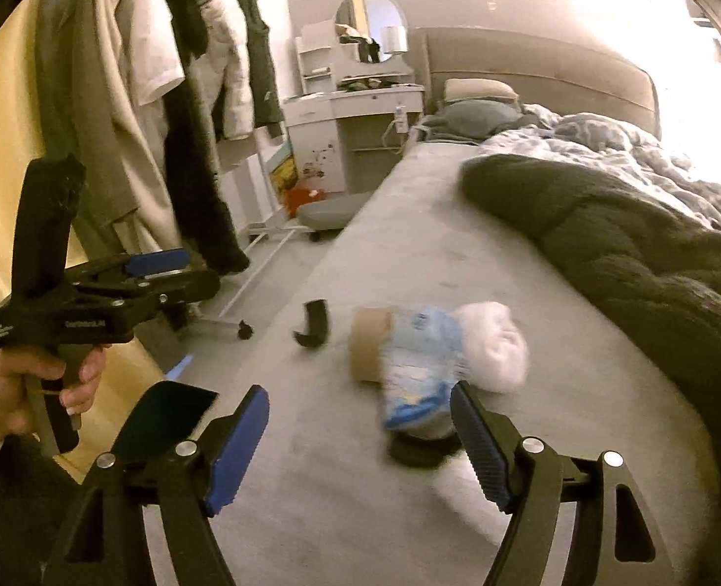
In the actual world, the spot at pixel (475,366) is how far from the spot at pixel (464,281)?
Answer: ~5.8 inches
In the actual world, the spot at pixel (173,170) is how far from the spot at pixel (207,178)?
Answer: ~3.6 inches
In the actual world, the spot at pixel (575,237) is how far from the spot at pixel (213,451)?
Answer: ~13.4 inches
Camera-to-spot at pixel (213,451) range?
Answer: ~2.7 inches
